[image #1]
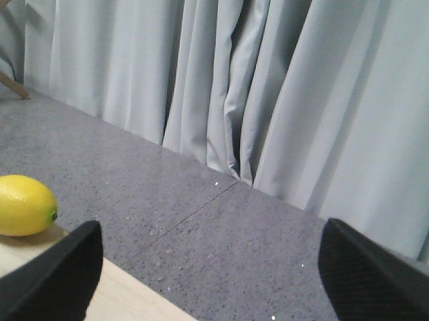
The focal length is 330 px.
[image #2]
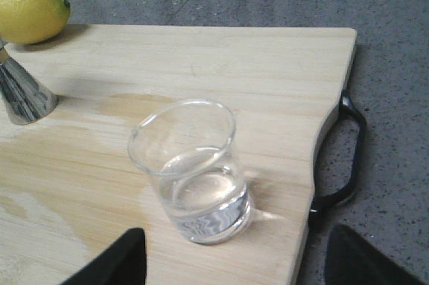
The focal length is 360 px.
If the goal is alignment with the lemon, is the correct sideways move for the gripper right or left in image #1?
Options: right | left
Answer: left
